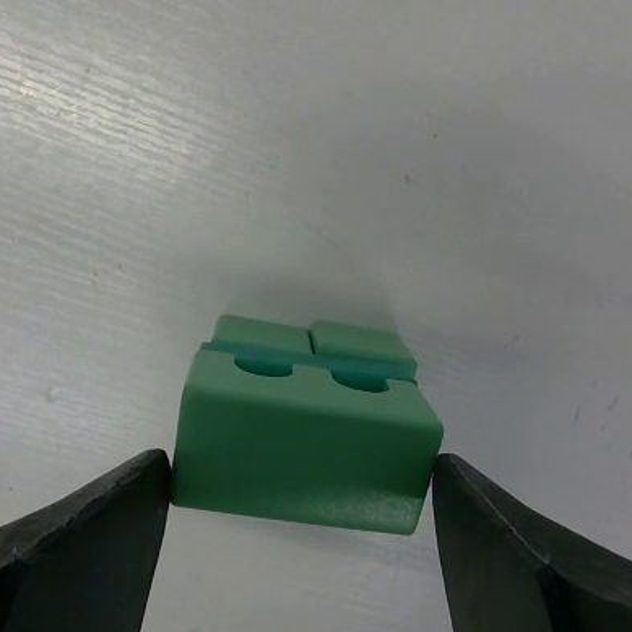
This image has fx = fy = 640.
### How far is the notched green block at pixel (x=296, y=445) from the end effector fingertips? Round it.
1 cm

